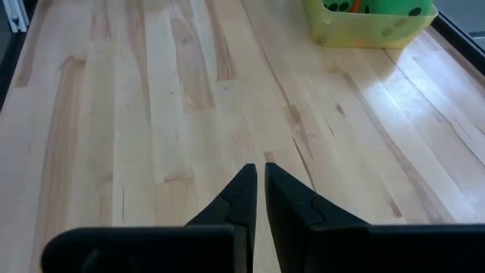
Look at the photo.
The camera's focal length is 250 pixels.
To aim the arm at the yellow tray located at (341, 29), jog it 0.148 m right and 0.075 m up.
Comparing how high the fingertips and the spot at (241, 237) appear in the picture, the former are higher.
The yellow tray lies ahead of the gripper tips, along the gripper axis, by 0.327 m.
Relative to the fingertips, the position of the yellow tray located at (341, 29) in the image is higher.
